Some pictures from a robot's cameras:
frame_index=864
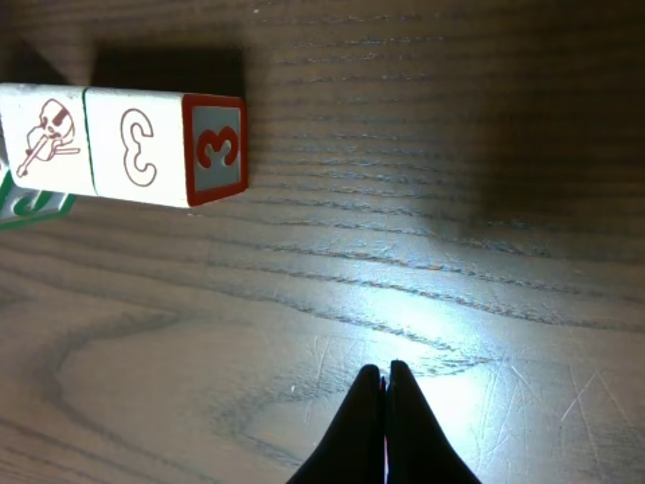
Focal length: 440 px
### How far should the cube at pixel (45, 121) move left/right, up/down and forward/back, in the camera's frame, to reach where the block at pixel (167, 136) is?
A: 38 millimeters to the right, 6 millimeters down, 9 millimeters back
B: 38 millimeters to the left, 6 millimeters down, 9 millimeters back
A

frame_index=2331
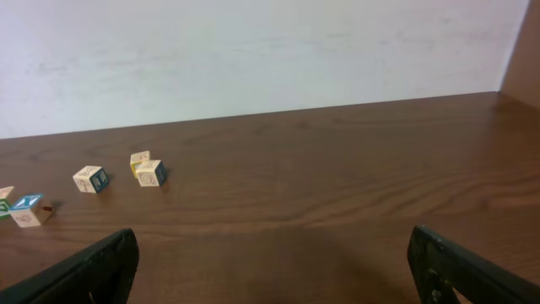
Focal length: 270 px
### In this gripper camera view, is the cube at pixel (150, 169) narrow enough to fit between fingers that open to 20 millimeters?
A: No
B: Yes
A

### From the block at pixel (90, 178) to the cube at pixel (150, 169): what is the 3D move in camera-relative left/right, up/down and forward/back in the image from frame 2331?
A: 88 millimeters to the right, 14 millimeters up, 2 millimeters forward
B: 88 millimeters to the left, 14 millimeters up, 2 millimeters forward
A

